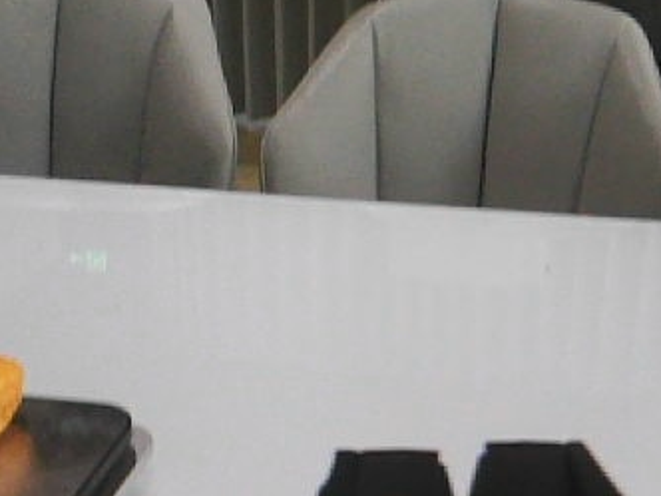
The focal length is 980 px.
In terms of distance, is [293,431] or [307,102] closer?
[293,431]

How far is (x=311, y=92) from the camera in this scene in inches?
44.53

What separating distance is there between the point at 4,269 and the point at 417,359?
325 millimetres

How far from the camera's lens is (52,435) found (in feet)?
1.48

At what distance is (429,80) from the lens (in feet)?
3.83

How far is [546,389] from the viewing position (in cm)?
56.9

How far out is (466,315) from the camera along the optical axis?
665 mm

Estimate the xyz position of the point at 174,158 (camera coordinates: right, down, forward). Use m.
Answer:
(-0.178, -0.103, 1.155)

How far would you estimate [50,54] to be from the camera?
1.25 m

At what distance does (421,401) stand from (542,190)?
627mm

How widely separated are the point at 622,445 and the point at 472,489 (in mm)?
443

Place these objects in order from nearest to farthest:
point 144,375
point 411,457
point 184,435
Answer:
point 411,457 → point 184,435 → point 144,375

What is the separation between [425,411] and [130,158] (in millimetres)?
753

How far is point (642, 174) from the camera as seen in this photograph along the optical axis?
3.359ft

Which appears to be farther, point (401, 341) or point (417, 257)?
point (417, 257)

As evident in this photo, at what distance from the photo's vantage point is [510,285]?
2.354ft

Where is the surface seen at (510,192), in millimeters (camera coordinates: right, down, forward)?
(215, -67, 1155)

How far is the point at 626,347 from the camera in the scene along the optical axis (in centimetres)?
61.9

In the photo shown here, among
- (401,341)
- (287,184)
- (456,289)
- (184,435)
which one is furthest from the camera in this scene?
(287,184)

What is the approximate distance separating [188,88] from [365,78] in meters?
0.20

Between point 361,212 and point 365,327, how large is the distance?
238 mm

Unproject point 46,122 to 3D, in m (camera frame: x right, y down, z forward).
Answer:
(-0.346, -0.154, 1.262)
